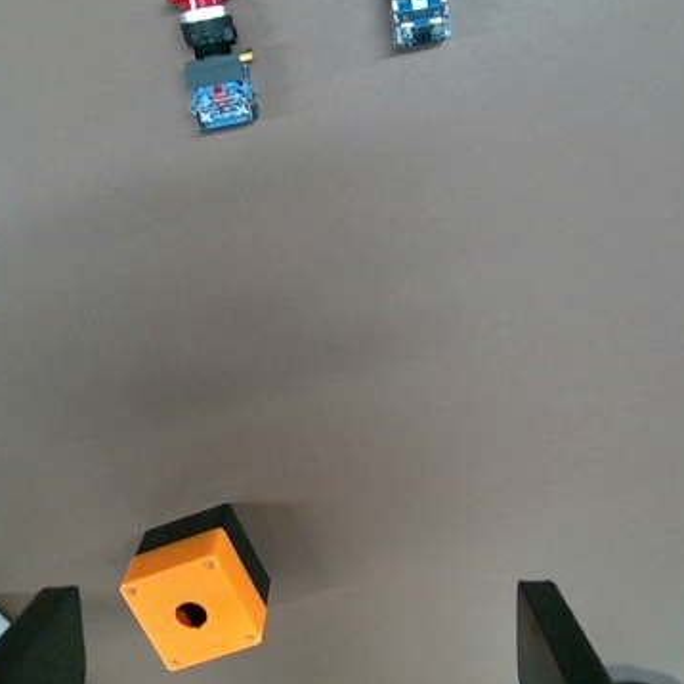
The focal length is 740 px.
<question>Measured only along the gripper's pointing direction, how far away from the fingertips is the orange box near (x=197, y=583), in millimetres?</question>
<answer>Approx. 309 mm.</answer>
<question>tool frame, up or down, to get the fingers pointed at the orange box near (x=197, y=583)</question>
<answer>Go down.</answer>
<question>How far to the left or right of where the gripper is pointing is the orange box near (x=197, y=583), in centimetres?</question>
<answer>Close to 9 cm left.</answer>
